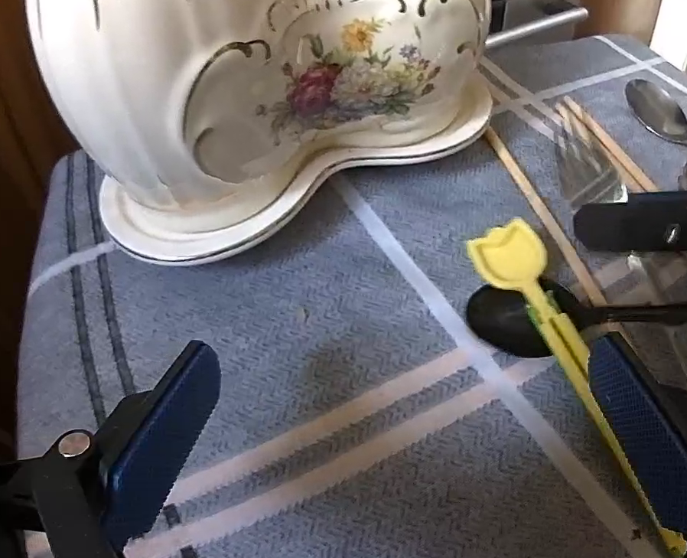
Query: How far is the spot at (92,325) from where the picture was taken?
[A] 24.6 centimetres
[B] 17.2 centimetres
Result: [B]
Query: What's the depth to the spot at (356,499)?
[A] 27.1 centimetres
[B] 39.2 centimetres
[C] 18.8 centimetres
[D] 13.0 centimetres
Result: [D]
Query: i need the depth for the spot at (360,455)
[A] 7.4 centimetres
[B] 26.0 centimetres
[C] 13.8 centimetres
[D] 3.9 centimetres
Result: [C]
